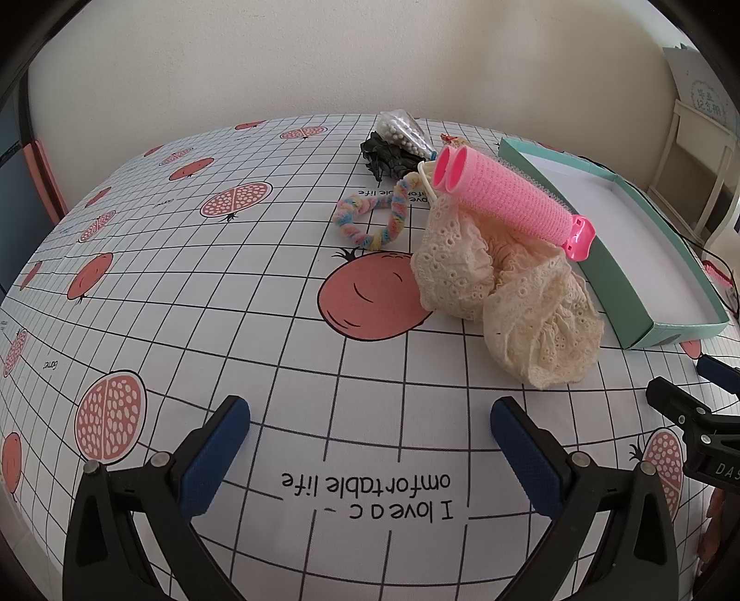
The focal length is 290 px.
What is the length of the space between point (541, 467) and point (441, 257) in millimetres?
90

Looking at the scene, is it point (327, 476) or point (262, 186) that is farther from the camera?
point (262, 186)

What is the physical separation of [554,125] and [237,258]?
2.073ft

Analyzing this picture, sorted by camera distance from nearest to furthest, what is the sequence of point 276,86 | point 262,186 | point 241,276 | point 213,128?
point 241,276, point 262,186, point 276,86, point 213,128

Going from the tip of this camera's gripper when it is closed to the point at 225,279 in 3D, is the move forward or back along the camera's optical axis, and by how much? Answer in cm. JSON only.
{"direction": "forward", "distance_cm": 3.2}

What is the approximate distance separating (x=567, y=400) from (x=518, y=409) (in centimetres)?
4.9

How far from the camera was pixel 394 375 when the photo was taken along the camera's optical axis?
0.409ft

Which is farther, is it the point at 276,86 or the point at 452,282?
the point at 276,86

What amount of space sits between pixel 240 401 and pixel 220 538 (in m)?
0.062

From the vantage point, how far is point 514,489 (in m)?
0.090

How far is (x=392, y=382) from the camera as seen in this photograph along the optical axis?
12.3cm

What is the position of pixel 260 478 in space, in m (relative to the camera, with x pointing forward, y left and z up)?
(0.095, 0.044, -0.065)

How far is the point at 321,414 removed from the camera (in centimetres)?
11.3

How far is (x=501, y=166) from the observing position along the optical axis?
9.8 centimetres

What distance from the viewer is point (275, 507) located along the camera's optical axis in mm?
88

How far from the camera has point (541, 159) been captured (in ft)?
0.940

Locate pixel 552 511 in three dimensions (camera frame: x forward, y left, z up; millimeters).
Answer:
(52, -50, -53)

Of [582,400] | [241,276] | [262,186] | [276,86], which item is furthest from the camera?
[276,86]

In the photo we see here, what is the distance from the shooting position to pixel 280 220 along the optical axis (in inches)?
7.92

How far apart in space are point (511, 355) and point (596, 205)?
0.300 meters

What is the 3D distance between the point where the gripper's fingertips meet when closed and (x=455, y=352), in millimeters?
45

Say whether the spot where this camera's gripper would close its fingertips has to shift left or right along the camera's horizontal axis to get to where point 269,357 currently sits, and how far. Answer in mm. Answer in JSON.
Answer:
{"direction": "left", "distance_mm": 47}

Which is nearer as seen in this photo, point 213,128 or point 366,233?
point 366,233

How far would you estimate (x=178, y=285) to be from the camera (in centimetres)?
16.1

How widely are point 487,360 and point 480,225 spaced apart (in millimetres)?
65

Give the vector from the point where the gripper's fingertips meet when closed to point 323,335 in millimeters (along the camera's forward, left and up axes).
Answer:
(7, 22, 26)

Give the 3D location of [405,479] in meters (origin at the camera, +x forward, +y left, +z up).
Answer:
(0.097, -0.014, -0.063)
